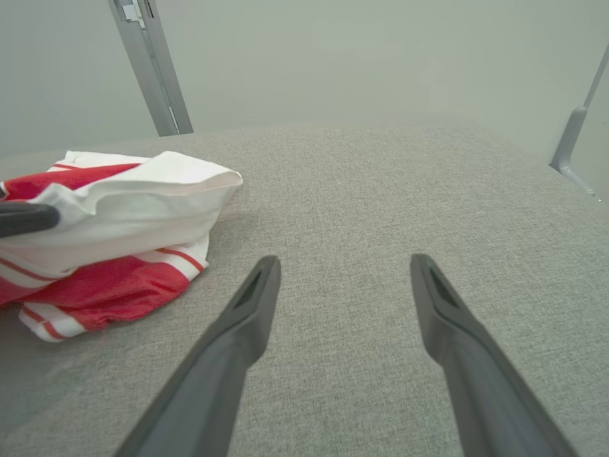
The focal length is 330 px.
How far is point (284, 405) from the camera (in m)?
0.156
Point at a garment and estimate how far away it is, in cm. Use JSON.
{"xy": [127, 192], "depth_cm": 17.1}
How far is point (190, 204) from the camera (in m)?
0.196
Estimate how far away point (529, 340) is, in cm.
18.0
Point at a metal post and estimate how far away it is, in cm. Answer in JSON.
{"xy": [151, 67], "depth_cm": 61.7}
